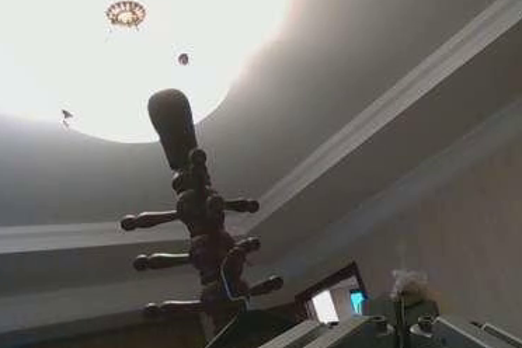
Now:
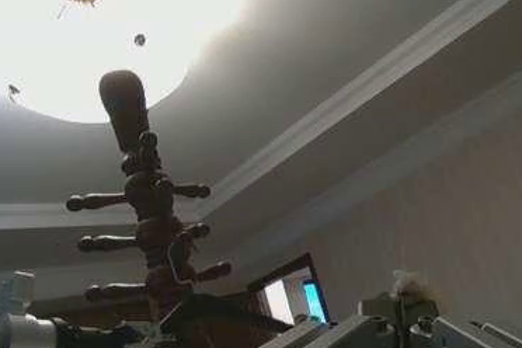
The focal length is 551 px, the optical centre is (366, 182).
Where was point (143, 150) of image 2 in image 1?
[193, 167]
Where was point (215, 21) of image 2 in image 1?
[255, 36]
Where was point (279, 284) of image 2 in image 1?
[326, 294]
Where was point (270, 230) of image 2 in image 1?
[315, 241]
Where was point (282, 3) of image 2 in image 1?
[320, 14]
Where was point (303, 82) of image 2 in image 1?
[343, 91]
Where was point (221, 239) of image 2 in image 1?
[267, 251]
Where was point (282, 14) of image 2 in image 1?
[320, 25]
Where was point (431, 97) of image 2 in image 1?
[472, 100]
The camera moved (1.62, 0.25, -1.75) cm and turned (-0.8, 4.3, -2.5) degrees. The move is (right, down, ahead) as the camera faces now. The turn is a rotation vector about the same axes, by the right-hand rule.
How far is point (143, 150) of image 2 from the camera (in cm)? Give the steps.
Match in image 1: (193, 167)
Lens distortion: small
Without the rotation = (193, 167) rotated by (0.8, -4.3, 2.5) degrees = (147, 150)
Shift in x = 147 - 143 = 4 px, too small to triangulate
Depth ~ 95.9 cm
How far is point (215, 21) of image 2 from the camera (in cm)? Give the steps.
Match in image 1: (255, 36)
Lens distortion: small
Without the rotation = (255, 36) rotated by (0.8, -4.3, 2.5) degrees = (218, 19)
Shift in x = 218 - 215 = 3 px, too small to triangulate
Depth ~ 232.5 cm
